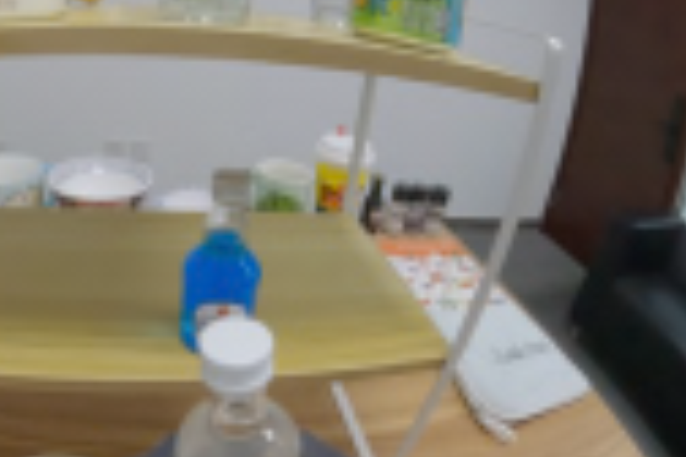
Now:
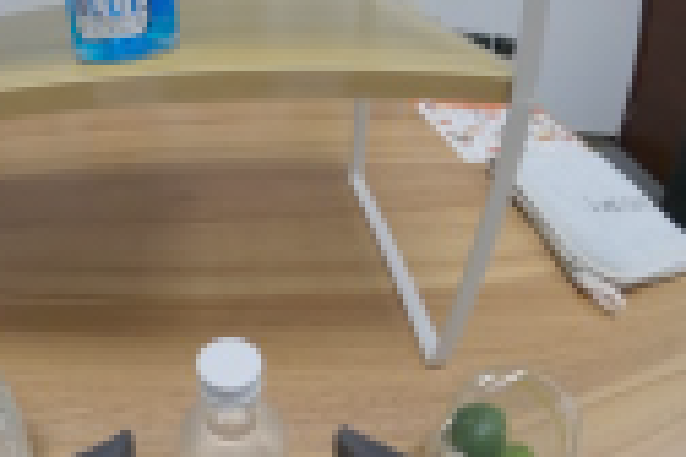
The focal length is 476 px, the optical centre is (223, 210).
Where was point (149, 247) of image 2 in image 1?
[168, 403]
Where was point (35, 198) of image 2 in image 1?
hidden
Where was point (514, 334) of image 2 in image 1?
out of view
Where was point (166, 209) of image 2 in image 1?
hidden
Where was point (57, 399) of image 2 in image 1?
out of view
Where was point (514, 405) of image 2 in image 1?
out of view
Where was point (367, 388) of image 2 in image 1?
out of view
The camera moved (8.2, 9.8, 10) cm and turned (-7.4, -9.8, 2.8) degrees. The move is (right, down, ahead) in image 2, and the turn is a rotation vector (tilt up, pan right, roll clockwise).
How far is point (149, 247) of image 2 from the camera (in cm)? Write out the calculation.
Same point in image 1: (168, 403)
Lens distortion: too large to triangulate
Estimated depth ≈ 33.1 cm
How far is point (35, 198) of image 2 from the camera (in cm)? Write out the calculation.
Same point in image 1: hidden, so can't triangulate
Estimated depth ≈ 39.6 cm
